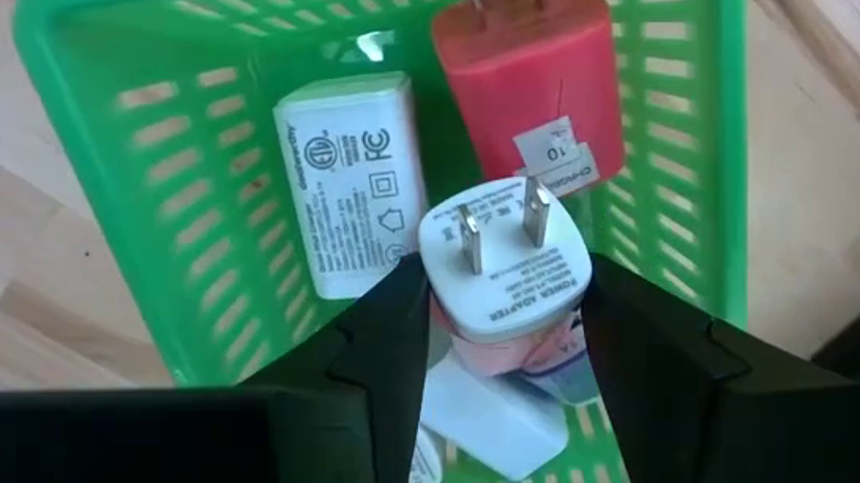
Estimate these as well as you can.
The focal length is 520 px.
Q: Could you tell me whether the small white plug @ x=499, y=237 would fit into a gap 1.5 centimetres wide? Return JSON.
A: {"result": false}
